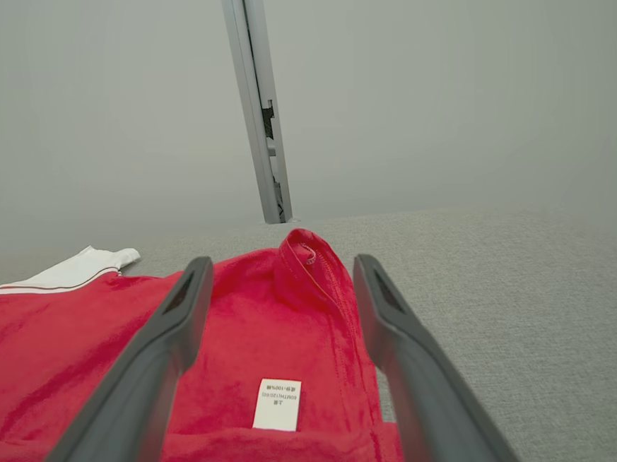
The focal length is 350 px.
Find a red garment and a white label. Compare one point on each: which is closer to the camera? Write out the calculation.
Red garment: at (19, 354), depth ≈ 29.9 cm
White label: at (280, 392), depth ≈ 21.5 cm
Comparison: 21.5 < 29.9
Closer: white label
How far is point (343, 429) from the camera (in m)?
0.201
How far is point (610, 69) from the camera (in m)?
0.597
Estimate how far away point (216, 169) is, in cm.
75.7
